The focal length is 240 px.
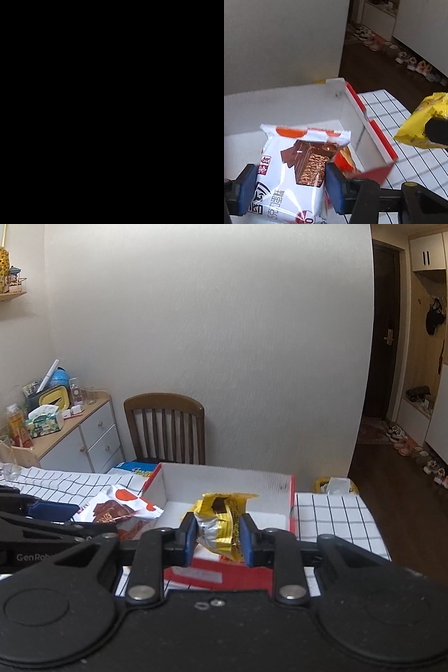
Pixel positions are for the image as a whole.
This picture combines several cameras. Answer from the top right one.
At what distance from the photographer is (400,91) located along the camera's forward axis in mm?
2125

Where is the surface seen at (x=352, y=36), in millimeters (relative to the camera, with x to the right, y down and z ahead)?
(218, -915, 2806)

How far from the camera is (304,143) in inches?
5.99

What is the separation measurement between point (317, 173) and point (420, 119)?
0.094 meters

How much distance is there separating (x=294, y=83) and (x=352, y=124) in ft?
3.149

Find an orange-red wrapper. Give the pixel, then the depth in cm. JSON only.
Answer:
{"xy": [346, 159], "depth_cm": 40.6}

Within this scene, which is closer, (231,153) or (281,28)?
(231,153)

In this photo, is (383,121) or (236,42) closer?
(383,121)

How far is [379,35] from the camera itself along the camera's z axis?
2806 mm

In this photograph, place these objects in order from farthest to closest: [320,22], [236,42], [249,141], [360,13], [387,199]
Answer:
[360,13]
[320,22]
[236,42]
[249,141]
[387,199]

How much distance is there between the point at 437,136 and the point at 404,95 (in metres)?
2.009

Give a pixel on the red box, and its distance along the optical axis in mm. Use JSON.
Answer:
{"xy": [376, 129], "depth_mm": 416}

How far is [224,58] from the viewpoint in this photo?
3.498 feet

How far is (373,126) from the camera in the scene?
1.384 ft

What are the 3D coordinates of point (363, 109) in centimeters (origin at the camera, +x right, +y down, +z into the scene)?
(5.2, -0.5, 45.0)

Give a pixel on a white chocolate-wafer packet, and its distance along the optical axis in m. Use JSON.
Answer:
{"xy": [293, 171], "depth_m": 0.141}

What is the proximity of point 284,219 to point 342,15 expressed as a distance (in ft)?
4.175

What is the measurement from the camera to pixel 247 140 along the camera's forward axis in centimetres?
46.9

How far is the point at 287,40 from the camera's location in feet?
3.891

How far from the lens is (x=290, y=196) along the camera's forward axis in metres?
0.132
